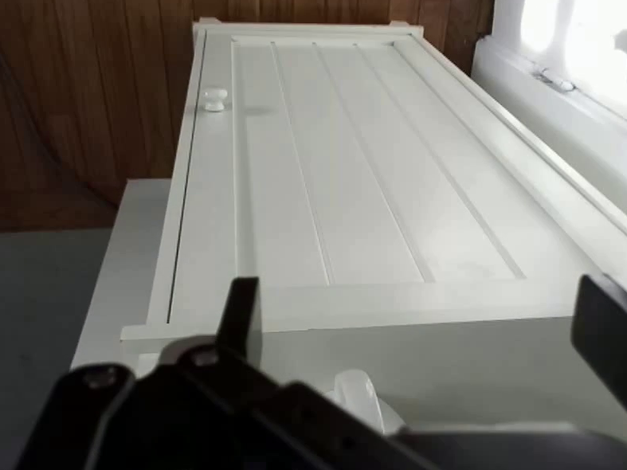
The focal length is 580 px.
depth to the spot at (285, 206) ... 478 mm
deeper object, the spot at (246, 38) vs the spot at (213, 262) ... the spot at (246, 38)
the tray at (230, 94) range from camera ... not in the image
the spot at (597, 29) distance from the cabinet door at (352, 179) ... 467 mm
